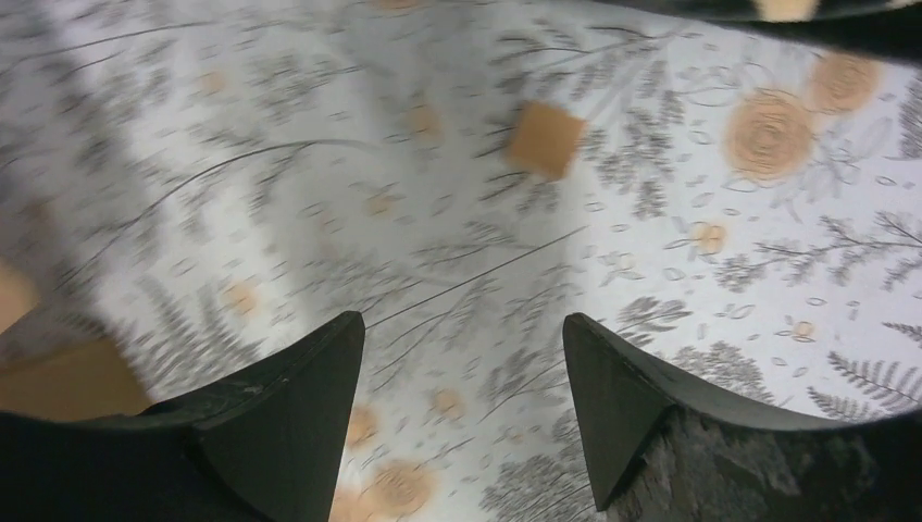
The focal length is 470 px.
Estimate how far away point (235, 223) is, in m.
0.21
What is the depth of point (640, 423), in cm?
8.6
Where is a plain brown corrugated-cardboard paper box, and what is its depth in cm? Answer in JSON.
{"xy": [75, 385], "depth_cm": 19.2}
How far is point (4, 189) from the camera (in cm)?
20.8
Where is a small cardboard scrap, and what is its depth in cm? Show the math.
Pixel: (548, 131)
Edges: (533, 172), (558, 107)
Apparent size = sqrt((558 - 533)^2 + (172 - 107)^2) = 70 px
True size: about 3.0 cm
Depth = focal length * true size / apparent size = 470 * 3.0 / 70 = 20.1 cm
